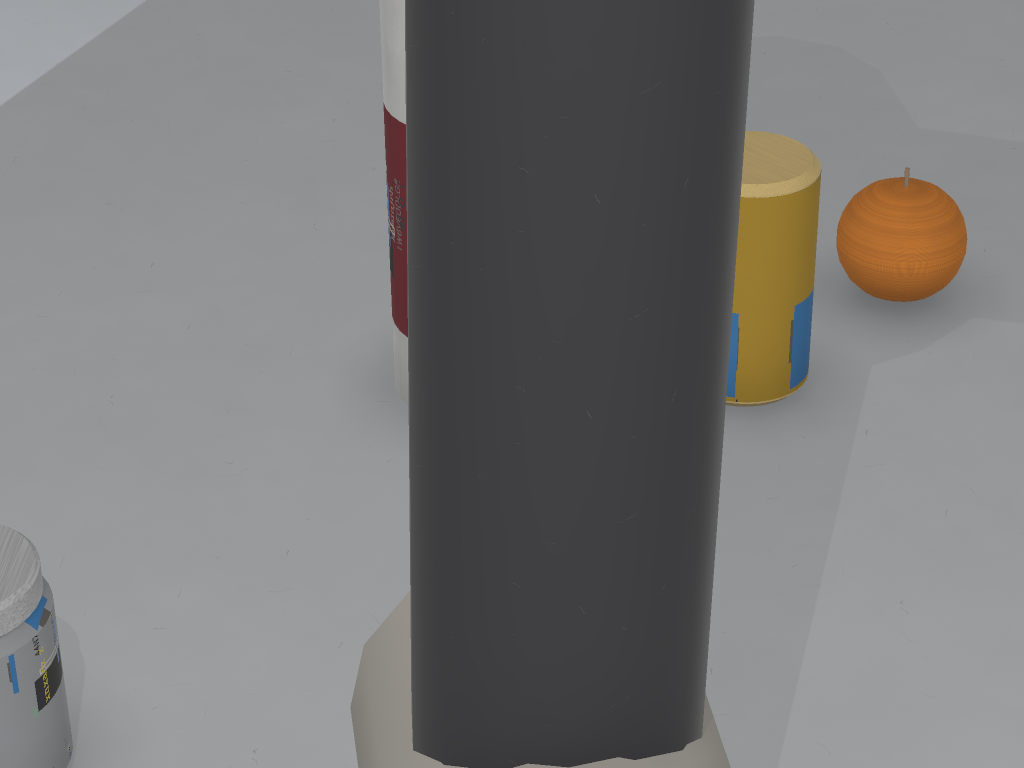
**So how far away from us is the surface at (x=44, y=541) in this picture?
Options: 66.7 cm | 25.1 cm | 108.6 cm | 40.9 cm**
108.6 cm

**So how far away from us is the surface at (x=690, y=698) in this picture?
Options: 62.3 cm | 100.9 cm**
62.3 cm

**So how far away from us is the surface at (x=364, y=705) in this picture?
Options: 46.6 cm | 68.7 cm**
68.7 cm

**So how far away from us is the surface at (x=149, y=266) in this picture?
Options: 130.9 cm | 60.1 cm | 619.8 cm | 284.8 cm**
130.9 cm

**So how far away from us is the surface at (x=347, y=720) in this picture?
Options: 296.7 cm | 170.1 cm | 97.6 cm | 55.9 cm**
97.6 cm

